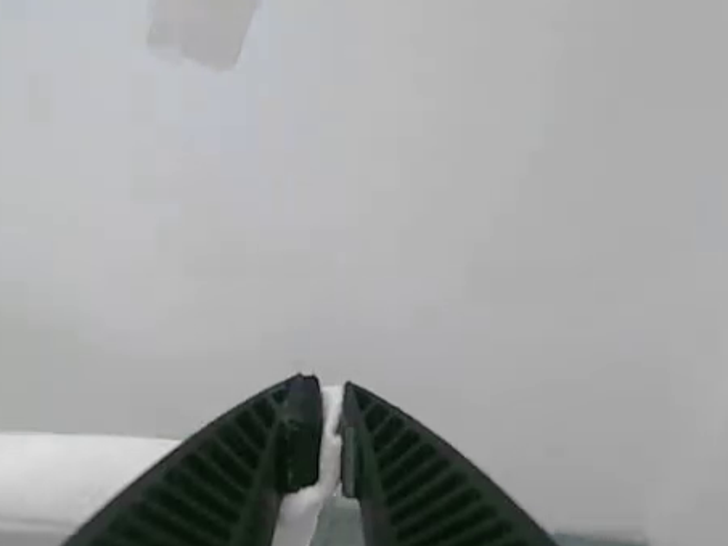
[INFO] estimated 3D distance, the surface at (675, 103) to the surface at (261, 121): 29.4 cm
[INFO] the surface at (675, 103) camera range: 51.7 cm
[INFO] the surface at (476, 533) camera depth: 9.1 cm
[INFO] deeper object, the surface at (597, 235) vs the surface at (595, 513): the surface at (595, 513)
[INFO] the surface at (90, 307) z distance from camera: 53.2 cm
